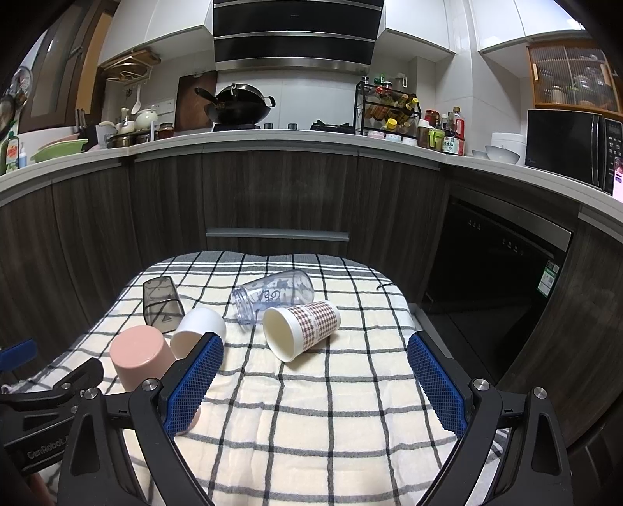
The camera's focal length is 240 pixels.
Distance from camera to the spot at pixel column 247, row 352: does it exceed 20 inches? No.
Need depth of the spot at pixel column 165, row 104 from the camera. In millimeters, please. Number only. 1045
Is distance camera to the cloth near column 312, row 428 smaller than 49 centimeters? Yes.
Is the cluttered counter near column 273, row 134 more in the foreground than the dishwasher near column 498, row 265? No.
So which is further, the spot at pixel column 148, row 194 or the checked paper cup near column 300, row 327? spot at pixel column 148, row 194
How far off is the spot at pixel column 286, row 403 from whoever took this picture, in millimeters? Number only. 241
